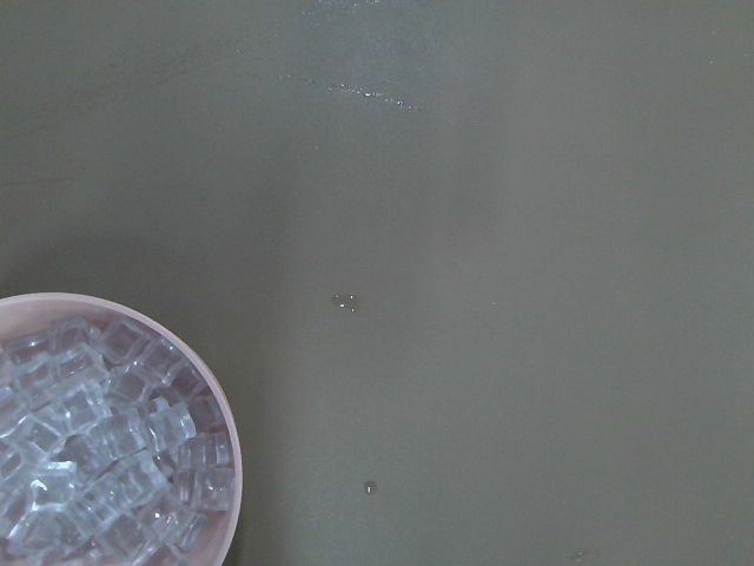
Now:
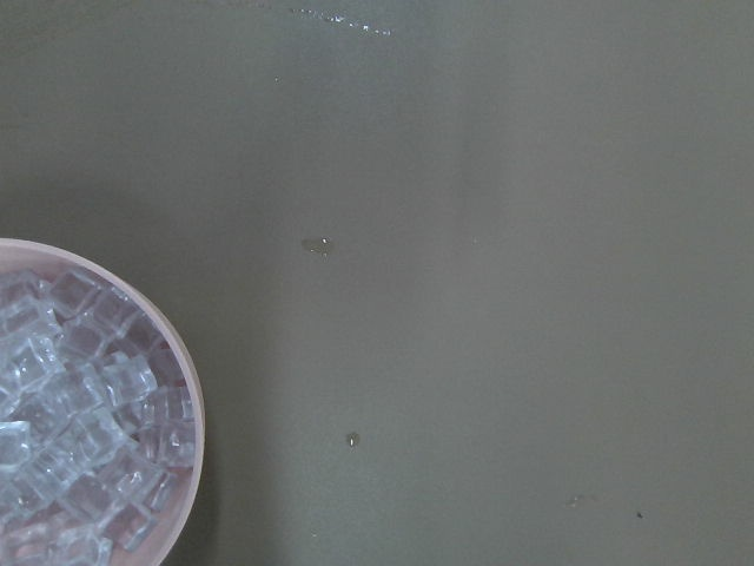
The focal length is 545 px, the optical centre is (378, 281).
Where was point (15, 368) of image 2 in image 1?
[66, 411]
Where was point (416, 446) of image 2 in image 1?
[430, 496]
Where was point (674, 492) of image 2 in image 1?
[674, 550]
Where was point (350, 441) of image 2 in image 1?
[368, 489]
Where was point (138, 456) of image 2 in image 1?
[173, 498]
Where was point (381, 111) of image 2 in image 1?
[409, 180]
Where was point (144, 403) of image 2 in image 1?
[181, 448]
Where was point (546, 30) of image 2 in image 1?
[562, 112]
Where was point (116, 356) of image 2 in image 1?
[157, 402]
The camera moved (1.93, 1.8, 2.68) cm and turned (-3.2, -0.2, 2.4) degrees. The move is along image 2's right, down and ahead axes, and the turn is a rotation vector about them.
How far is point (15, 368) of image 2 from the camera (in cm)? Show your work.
Match in image 1: (66, 411)
Lens distortion: small
Corrected for the turn = (66, 411) rotated by (3.2, 0.2, -2.4) degrees = (77, 392)
Parallax in x = 77 − 15 = 62 px
Pixels from centre = 77 − 378 = -301 px
Depth = (focal length × move right − pixels from centre × move ahead) ÷ parallax = (545 × 1.93 − (-301) × 2.68) ÷ 62 = (1051.85 − (-806.68)) ÷ 62 = 1858.53 ÷ 62 = 30.0 cm
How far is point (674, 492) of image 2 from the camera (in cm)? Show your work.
Match in image 1: (674, 550)
Lens distortion: small
Corrected for the turn = (674, 550) rotated by (3.2, 0.2, -2.4) degrees = (679, 501)
Parallax in y = 501 − 492 = 9 px, too small to triangulate
Depth ≈ 39.0 cm
